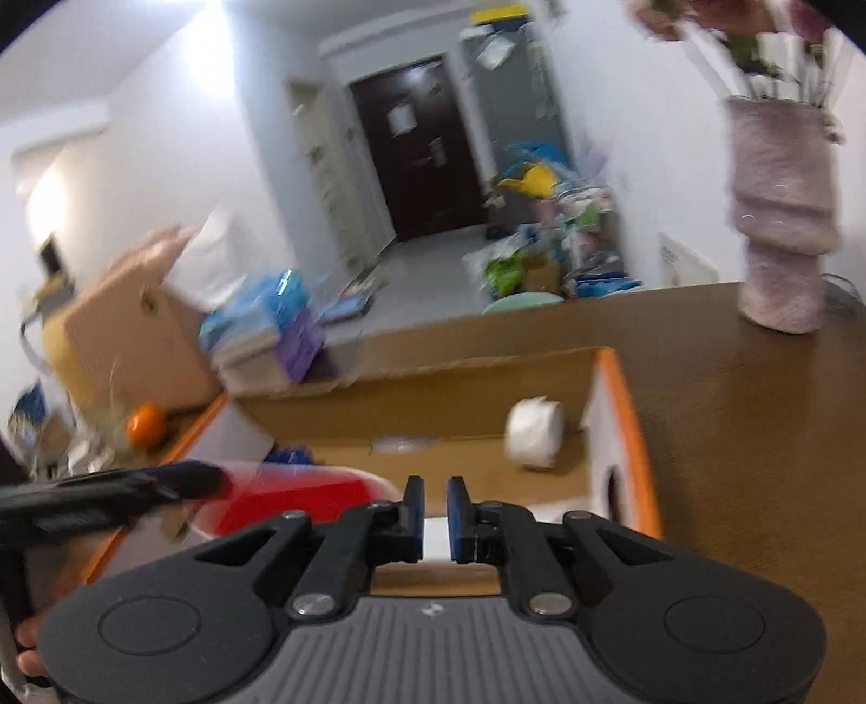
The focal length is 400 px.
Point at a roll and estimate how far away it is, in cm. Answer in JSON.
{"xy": [536, 421], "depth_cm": 24.2}
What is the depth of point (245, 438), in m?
0.339
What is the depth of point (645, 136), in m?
0.997
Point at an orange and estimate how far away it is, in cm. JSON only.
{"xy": [145, 426], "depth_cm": 43.1}
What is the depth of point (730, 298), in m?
0.379
